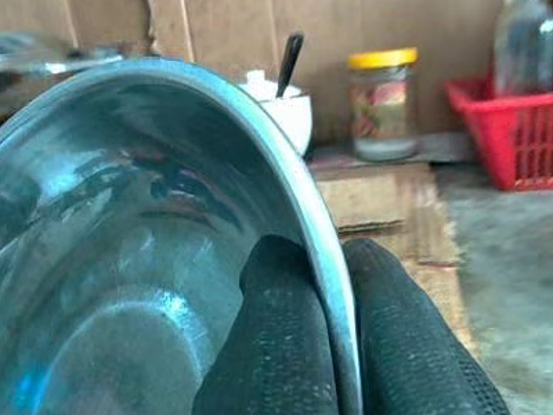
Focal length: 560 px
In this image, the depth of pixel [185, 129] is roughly 13.4 cm.
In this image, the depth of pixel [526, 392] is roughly 22.2 cm.
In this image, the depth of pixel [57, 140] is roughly 15.5 cm.
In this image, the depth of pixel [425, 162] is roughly 60.0 cm.
